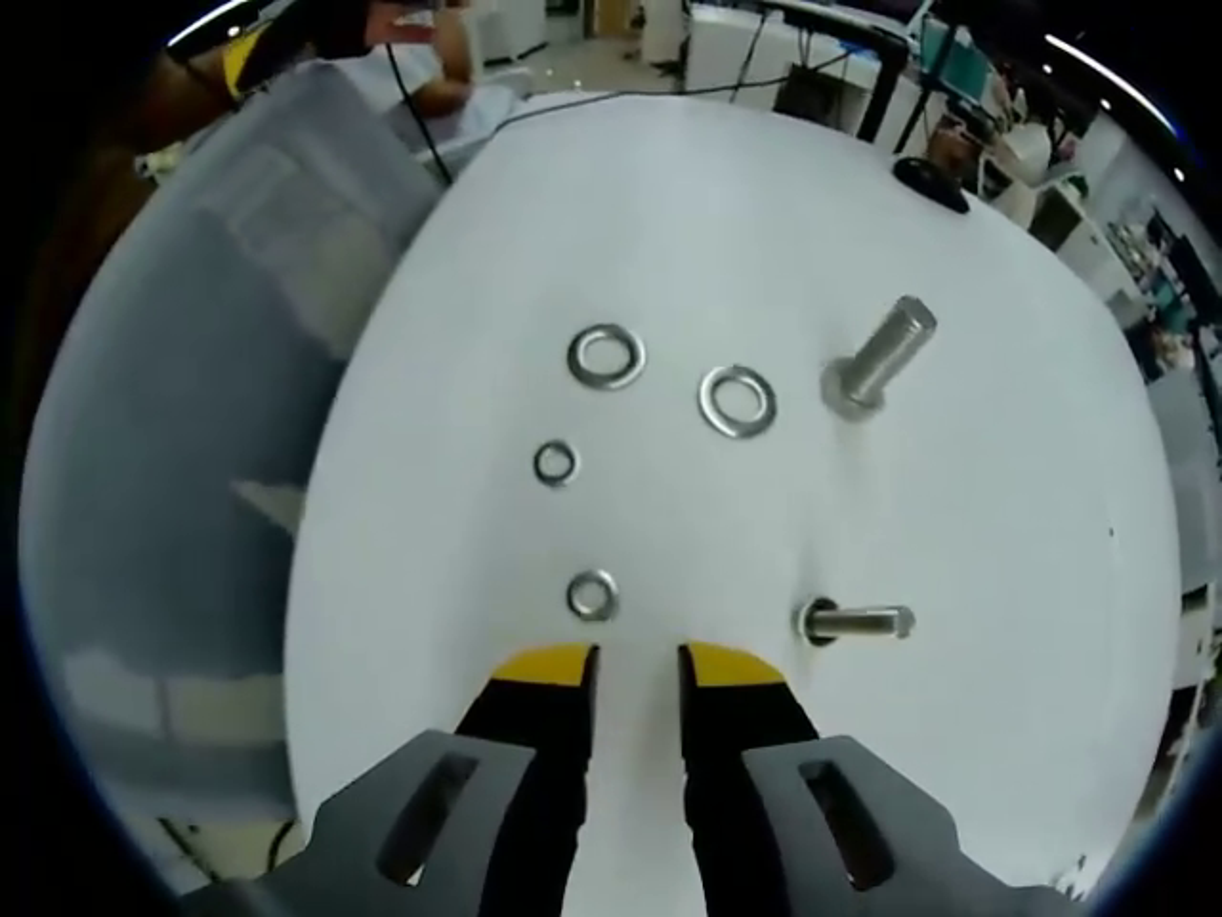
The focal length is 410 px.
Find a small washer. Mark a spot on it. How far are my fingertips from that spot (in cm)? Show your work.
Where the fingertips would meet: at (635, 651), depth ≈ 12.5 cm
Small washer: at (600, 333), depth ≈ 18.3 cm
Ahead = object depth − fingertip depth = 18.3 − 12.5 = 5.8 cm
Right of the fingertips ≈ -1.5 cm
Down from the fingertips ≈ -12.4 cm
Distance = √(ahead² + right² + down²) = √(5.8² + (-1.5)² + (-12.4)²) = 13.8 cm
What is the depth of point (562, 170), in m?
0.24
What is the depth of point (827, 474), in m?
0.16
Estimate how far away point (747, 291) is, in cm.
19.6
